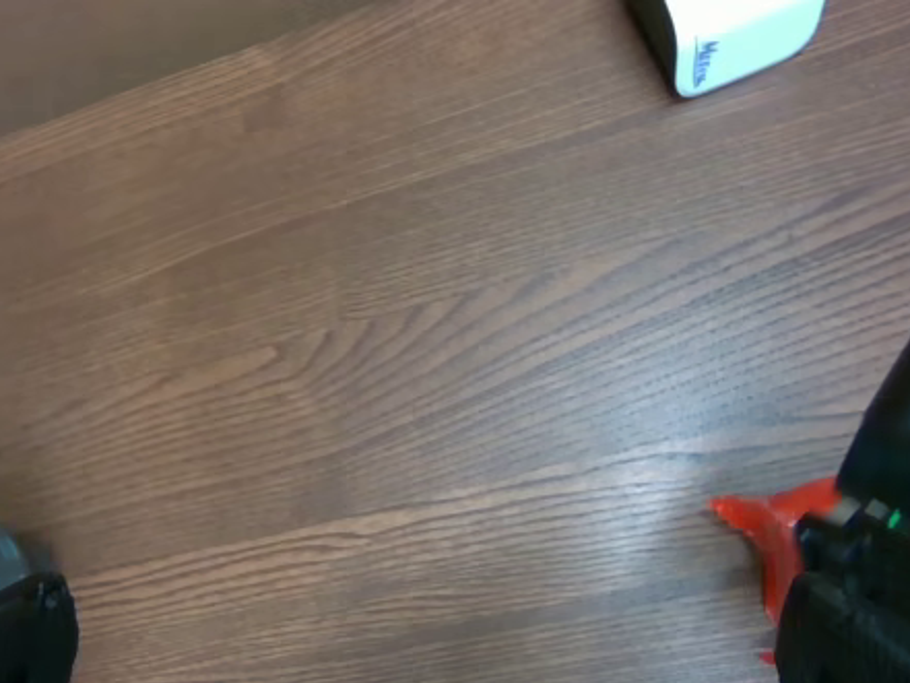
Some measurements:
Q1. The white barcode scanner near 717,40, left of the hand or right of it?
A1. To line up with the white barcode scanner near 717,40, the gripper must shift right.

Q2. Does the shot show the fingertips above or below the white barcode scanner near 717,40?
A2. The fingertips appear below the white barcode scanner near 717,40 in the shot.

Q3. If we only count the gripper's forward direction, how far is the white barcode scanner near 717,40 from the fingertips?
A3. In the pointing direction, the distance still to close between the jaws and the white barcode scanner near 717,40 is 0.366 metres.

